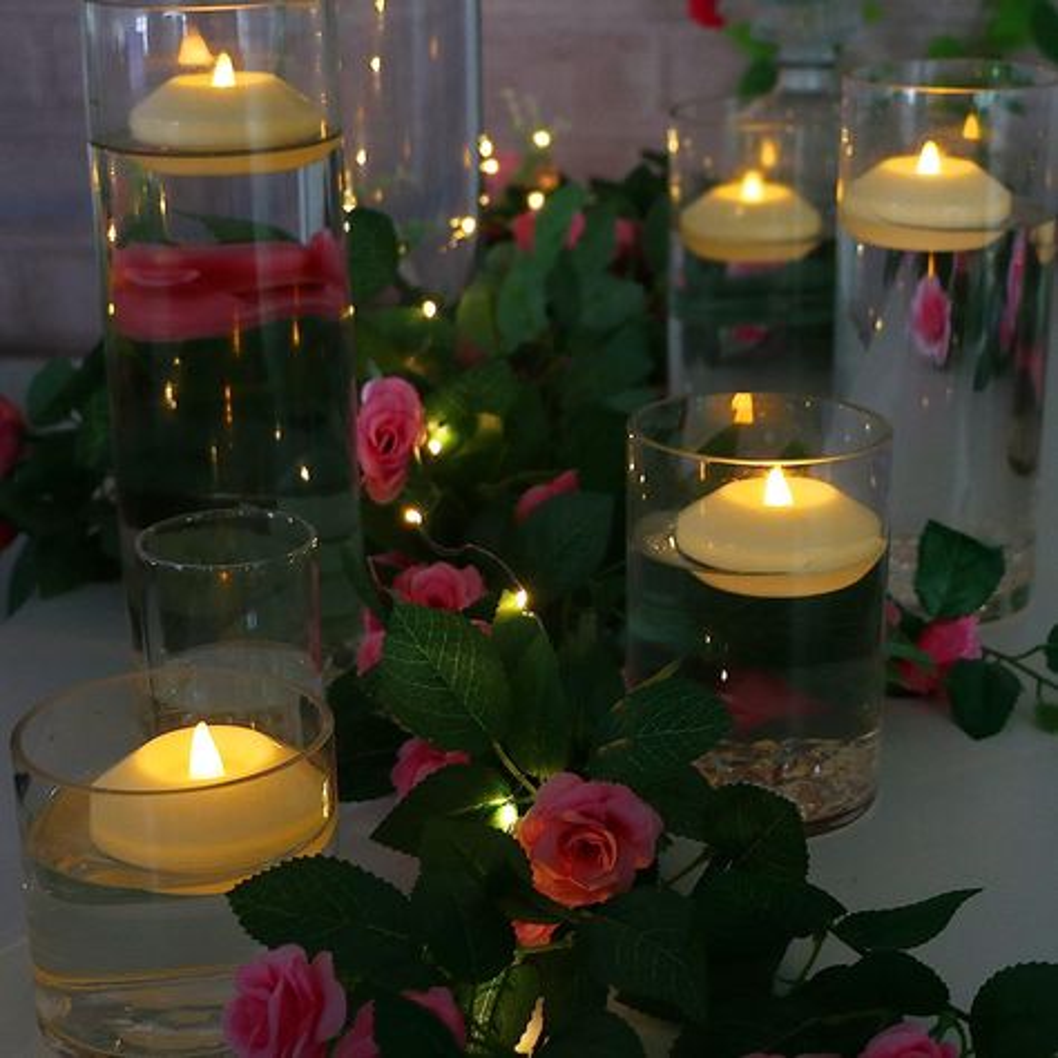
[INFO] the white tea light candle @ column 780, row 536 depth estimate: 1.13m
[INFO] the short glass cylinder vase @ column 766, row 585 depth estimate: 1.14m
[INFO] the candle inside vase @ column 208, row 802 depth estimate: 0.99m
